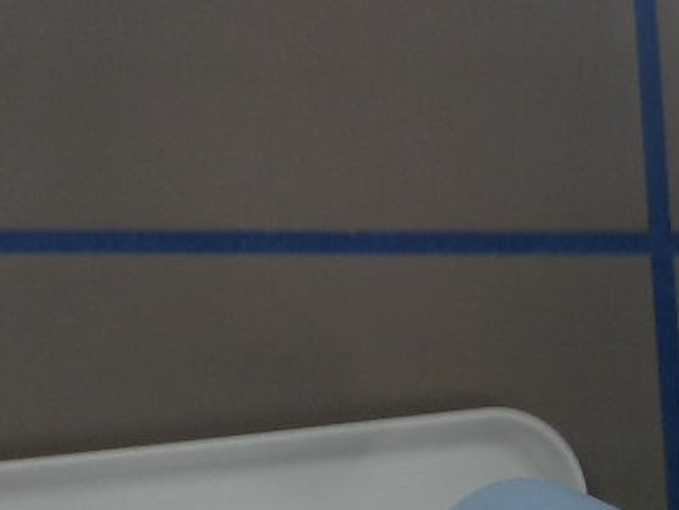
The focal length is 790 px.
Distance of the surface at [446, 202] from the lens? Around 0.339 meters.
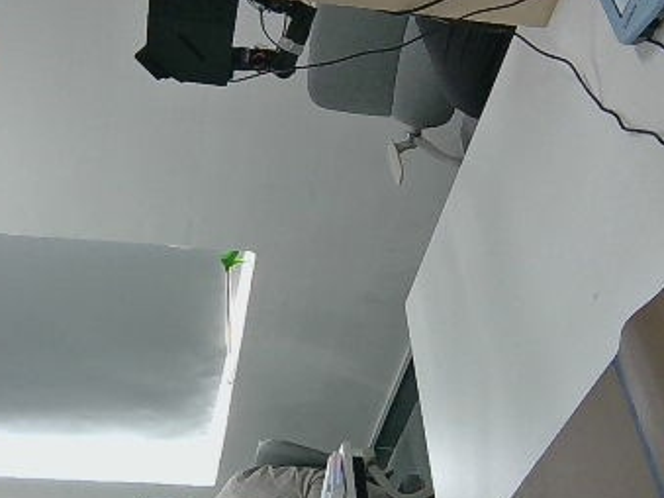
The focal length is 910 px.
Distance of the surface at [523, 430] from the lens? Around 1.244 meters.
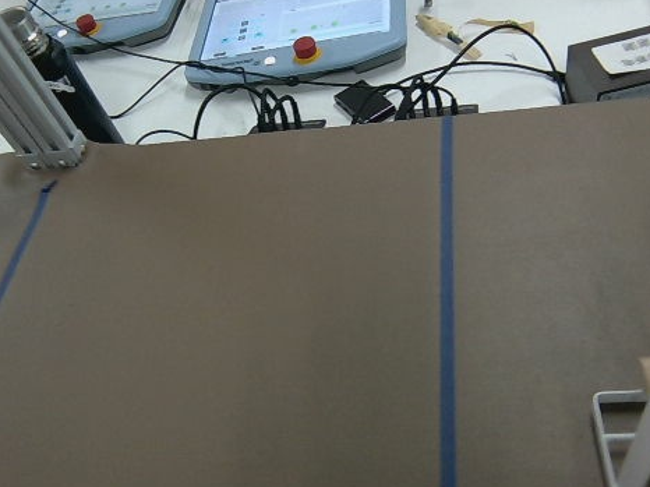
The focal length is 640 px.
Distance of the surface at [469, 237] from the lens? Around 0.506 meters.
